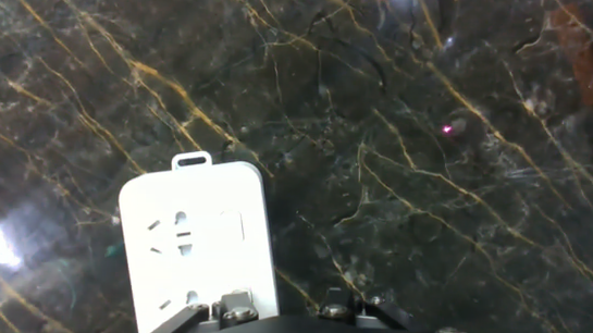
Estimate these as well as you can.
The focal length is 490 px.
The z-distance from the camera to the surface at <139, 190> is 24.5 centimetres.
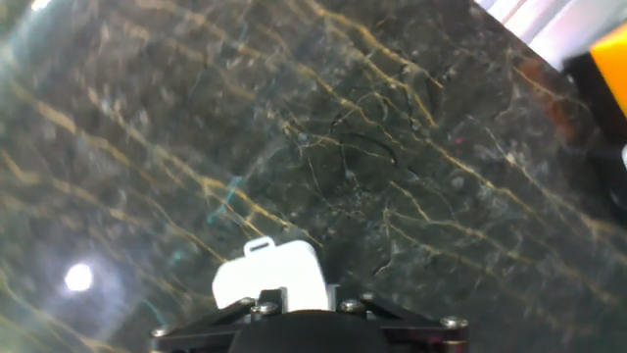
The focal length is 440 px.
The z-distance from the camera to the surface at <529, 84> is 31.7 centimetres.
